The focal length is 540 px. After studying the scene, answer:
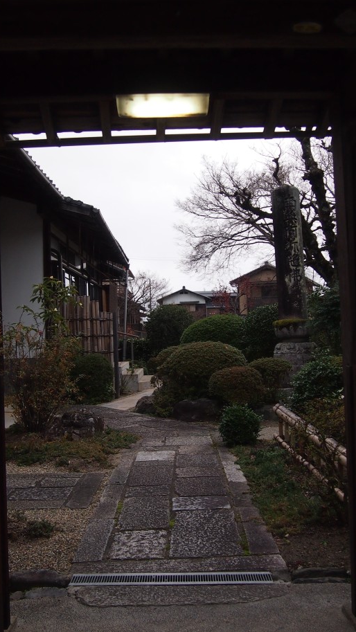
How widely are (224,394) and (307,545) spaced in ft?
17.2

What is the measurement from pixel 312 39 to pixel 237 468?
4964 millimetres

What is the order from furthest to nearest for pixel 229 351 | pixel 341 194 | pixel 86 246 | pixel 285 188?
1. pixel 86 246
2. pixel 285 188
3. pixel 229 351
4. pixel 341 194

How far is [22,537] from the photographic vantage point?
433cm

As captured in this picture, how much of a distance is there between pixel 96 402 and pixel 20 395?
145 inches

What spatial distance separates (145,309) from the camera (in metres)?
42.0

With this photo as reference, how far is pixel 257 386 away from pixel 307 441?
13.9ft

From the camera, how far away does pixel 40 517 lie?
4.80 m

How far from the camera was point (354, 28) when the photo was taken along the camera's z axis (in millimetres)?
2243

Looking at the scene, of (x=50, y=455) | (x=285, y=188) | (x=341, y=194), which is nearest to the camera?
(x=341, y=194)

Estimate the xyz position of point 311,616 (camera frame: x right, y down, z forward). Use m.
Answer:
(0.75, 1.69, 3.08)

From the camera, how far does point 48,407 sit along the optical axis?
7.73 meters

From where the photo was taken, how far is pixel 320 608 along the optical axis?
317 centimetres

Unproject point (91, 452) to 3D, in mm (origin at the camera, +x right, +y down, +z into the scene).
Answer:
(-1125, 1764, 7018)

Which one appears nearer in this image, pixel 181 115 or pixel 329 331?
pixel 181 115

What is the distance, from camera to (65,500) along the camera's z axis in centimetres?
530

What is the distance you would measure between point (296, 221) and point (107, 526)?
9.26 meters

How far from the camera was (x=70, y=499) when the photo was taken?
5.31 meters

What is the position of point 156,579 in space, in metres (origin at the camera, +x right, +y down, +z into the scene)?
(-0.14, 1.74, 3.60)

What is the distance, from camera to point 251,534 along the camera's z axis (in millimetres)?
4264

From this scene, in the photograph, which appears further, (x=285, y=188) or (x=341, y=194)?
(x=285, y=188)

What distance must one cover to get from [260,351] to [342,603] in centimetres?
1112
